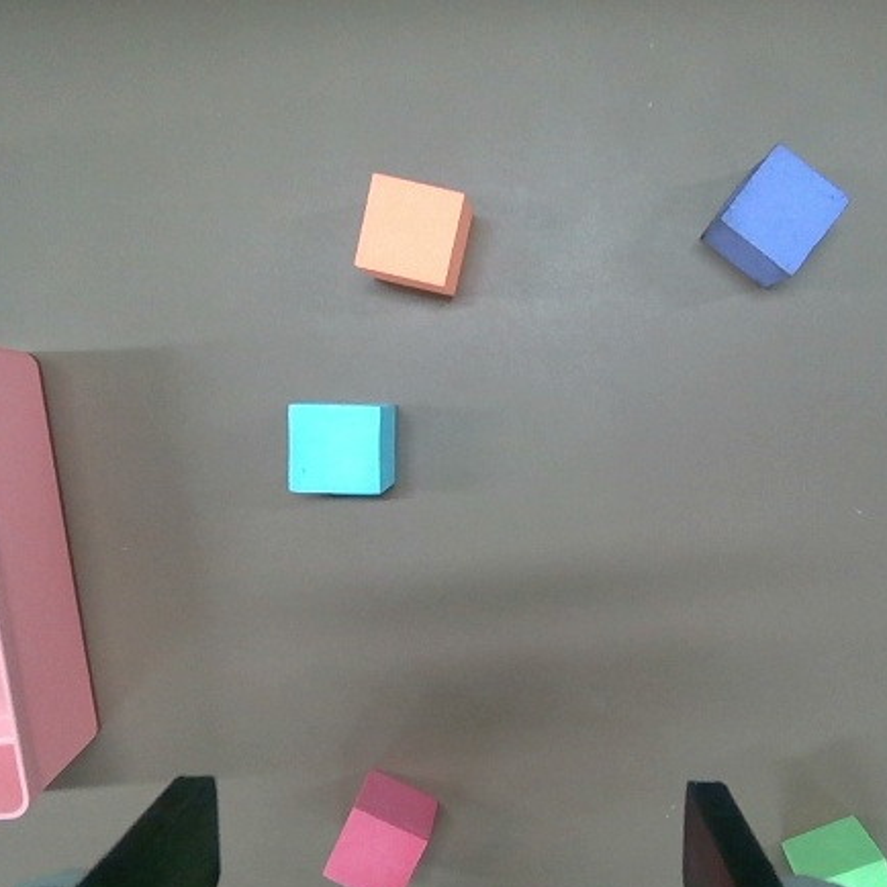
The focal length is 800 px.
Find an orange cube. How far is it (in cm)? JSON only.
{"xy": [413, 223], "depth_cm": 50.4}
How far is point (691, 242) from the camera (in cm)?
55.7
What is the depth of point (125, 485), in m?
0.592
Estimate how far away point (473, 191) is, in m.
0.556
